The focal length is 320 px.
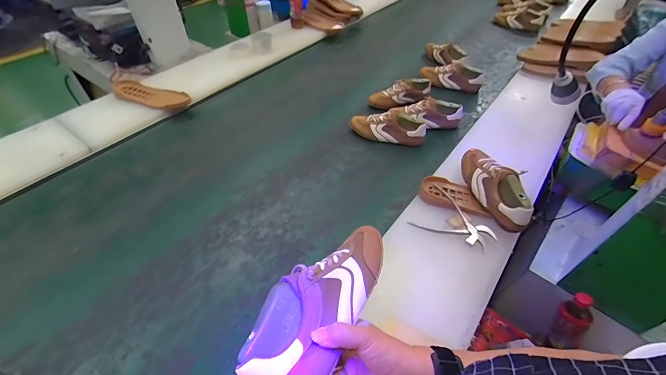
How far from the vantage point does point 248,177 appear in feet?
3.009

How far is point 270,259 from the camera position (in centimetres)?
74.3

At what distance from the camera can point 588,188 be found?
0.891 m

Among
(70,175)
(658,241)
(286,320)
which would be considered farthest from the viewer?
(70,175)

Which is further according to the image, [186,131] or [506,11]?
[506,11]

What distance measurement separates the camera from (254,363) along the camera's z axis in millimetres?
320

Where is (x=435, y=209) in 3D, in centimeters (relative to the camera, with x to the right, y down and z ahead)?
(25.1, 5.5, 77.5)

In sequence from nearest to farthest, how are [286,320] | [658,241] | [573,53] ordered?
[286,320], [658,241], [573,53]

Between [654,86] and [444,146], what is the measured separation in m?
0.670

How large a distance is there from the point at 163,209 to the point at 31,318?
33.4 cm

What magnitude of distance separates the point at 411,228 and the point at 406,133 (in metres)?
0.385

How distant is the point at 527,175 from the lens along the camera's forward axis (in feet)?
4.887

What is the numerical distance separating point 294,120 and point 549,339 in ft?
3.109

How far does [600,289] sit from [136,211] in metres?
1.125

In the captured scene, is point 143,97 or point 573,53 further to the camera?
point 573,53

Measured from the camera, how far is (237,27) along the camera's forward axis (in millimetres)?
1847

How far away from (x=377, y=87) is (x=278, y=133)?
1.891 ft

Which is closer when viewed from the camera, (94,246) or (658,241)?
(658,241)

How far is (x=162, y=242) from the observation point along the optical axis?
78.5 centimetres

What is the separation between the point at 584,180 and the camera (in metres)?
0.884

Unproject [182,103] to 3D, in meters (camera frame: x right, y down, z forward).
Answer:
(-0.527, -0.293, 1.102)

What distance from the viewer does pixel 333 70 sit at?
146.2cm

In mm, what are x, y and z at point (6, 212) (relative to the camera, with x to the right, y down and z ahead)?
(-829, 63, 800)
